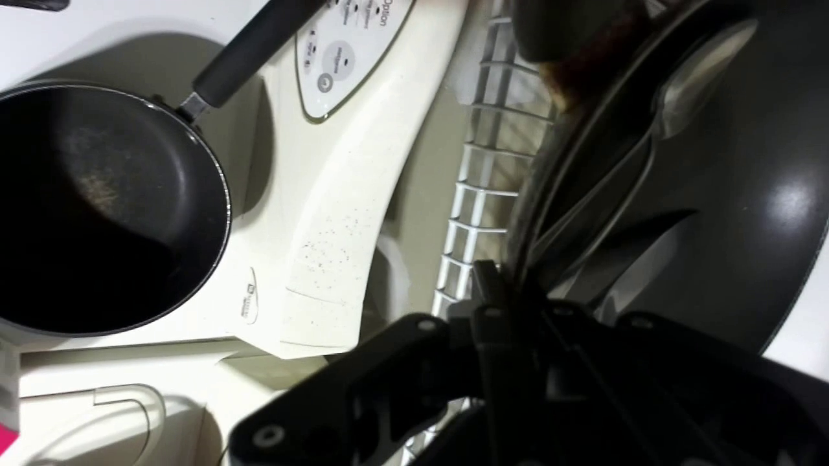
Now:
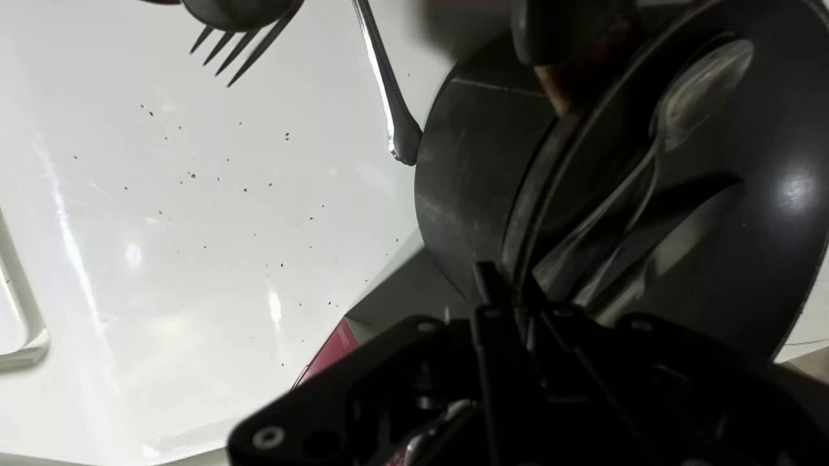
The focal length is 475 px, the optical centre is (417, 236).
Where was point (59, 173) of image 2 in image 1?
out of view
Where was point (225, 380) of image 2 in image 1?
out of view
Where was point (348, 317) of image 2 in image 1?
out of view
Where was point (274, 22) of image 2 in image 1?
out of view
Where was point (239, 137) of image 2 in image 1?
out of view
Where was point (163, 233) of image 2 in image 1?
out of view
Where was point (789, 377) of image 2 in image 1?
on the gripper
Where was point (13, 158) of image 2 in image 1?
out of view
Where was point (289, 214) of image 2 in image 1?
out of view
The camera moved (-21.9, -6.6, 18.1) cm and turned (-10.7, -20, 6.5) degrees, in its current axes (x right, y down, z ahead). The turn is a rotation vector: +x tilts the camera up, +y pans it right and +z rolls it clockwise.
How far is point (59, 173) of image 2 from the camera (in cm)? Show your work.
Match in image 1: out of view, so can't triangulate
Estimated depth ≈ 22.0 cm
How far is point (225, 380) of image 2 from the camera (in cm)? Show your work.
Match in image 1: out of view, so can't triangulate
Estimated depth ≈ 29.0 cm
